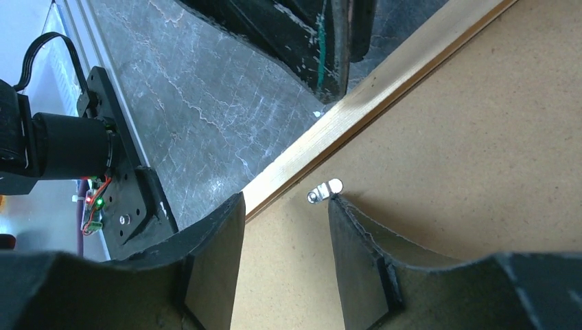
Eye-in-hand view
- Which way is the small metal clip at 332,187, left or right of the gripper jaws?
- Right.
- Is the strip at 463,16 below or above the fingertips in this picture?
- Above.
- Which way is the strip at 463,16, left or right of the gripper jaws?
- Right.
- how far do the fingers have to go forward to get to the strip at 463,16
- 3 centimeters.
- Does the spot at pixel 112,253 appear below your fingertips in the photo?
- Yes.
